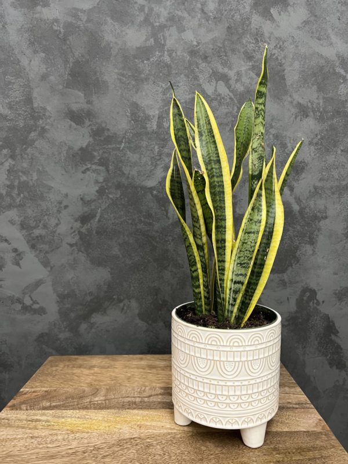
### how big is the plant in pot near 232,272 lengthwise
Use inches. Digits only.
22.0

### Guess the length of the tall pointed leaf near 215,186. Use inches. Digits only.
11.5

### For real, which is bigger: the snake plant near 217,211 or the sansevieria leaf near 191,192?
snake plant

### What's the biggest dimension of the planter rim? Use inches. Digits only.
6.0

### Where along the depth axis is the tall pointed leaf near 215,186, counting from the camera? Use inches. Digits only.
32.5

